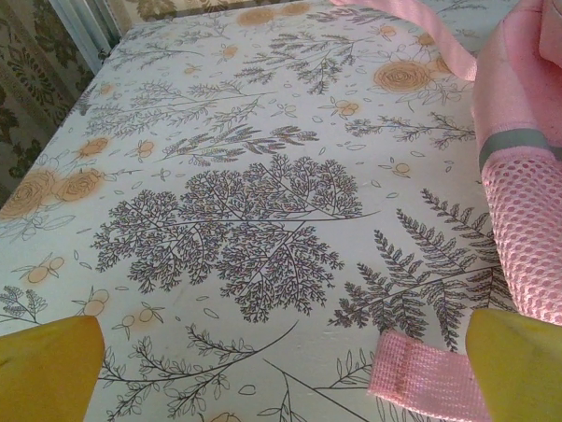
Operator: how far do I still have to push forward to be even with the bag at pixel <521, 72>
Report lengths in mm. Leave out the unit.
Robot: 107
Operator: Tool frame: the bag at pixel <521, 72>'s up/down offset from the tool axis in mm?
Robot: up: 52
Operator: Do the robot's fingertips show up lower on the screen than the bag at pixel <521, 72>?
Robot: yes
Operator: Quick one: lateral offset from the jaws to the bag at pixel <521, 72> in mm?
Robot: right: 111
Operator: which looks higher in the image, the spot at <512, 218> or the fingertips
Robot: the spot at <512, 218>
